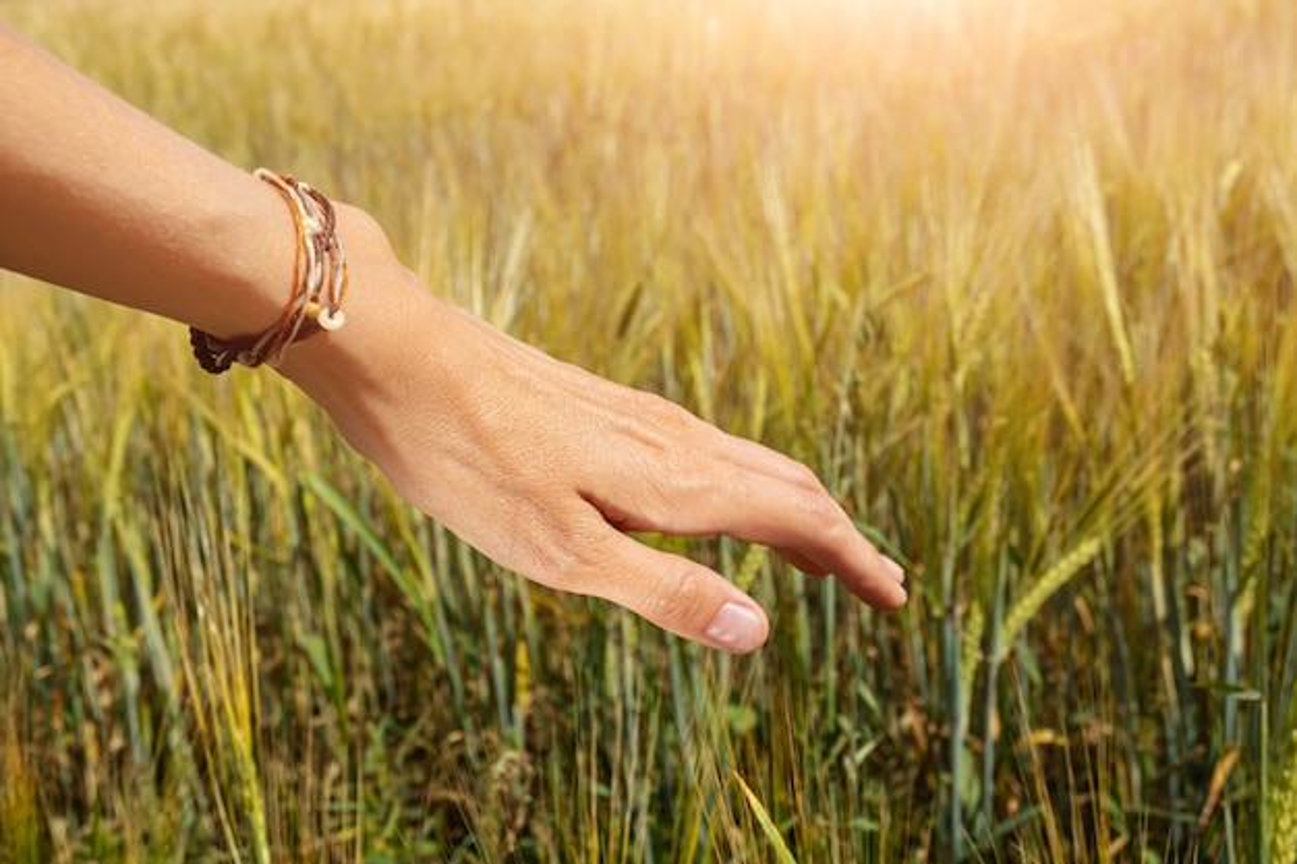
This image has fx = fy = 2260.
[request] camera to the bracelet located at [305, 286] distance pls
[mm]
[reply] roughly 656 millimetres
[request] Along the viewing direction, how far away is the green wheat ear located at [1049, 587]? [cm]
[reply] roughly 83 centimetres
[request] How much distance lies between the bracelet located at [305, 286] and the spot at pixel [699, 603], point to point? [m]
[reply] roughly 0.15 metres
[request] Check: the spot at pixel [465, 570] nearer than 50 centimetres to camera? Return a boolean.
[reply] false
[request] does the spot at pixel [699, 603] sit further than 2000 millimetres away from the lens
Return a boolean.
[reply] false
